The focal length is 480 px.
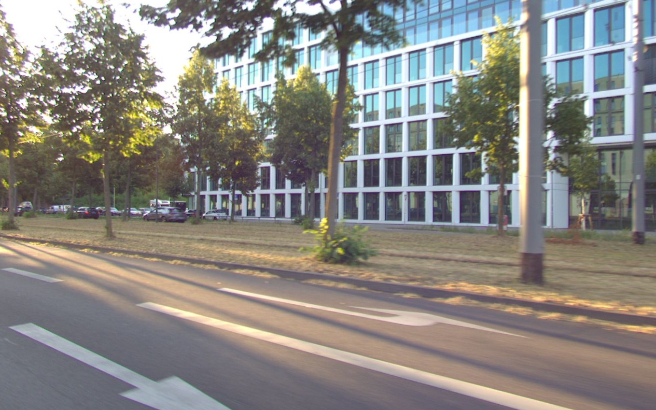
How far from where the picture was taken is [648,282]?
8.74m

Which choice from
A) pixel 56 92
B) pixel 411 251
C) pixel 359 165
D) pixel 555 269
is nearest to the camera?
pixel 555 269

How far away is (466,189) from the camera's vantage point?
44334 millimetres

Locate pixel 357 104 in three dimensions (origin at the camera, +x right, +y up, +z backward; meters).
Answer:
(1.58, 5.19, -25.57)

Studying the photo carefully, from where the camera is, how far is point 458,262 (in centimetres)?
1150

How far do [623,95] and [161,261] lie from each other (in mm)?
37678

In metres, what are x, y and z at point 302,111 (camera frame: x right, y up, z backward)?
(-1.34, 4.77, -25.14)

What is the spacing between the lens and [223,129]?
32359mm

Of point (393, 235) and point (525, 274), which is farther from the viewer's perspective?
point (393, 235)

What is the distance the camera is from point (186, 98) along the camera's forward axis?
3000 centimetres

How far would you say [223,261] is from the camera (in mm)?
10655

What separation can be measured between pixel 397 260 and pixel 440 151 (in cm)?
3578

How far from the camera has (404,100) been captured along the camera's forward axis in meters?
48.5

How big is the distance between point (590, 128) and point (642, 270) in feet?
28.2

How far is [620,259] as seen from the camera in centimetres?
1265

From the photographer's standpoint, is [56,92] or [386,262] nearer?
[386,262]

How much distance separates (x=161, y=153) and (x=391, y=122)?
913 inches

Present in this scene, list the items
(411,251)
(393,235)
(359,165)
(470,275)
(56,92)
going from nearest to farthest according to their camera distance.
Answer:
(470,275), (411,251), (56,92), (393,235), (359,165)

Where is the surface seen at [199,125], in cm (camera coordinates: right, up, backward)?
(-840, 504, -3104)

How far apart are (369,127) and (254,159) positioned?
12527 mm

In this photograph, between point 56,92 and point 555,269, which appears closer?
point 555,269

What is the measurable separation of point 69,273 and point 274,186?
166 feet

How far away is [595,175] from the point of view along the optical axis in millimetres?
26830
